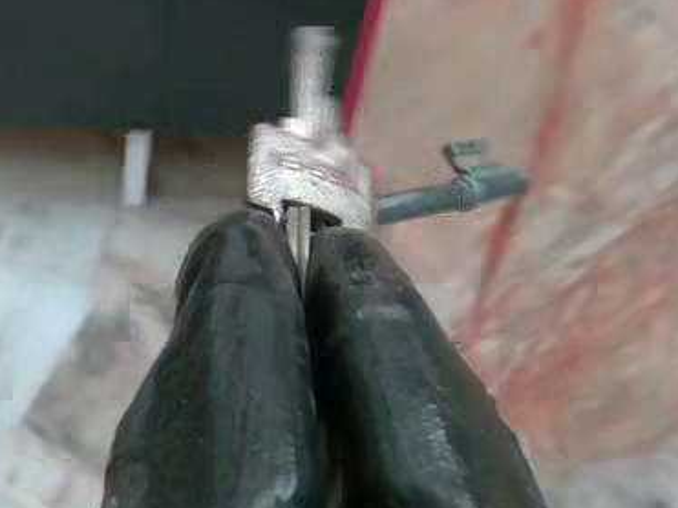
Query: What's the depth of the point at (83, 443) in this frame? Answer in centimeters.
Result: 92.4 centimeters.
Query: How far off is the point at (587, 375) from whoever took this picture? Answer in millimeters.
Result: 706 millimeters.
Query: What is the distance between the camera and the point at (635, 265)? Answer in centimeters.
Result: 62.5 centimeters.
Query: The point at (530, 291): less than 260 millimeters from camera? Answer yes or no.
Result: No.
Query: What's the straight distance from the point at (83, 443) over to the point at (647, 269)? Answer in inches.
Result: 27.0 inches.
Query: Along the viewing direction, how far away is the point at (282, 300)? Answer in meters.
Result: 0.069 meters.
